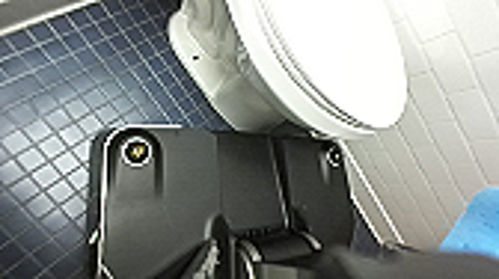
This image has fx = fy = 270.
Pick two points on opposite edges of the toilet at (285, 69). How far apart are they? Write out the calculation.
Real span: about 62.6 cm
Edges: (188, 69), (402, 69)
Span in pixels = 402 - 188 = 214 px
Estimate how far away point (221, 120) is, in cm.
92.7
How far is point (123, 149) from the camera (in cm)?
48.6
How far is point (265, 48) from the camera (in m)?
0.51
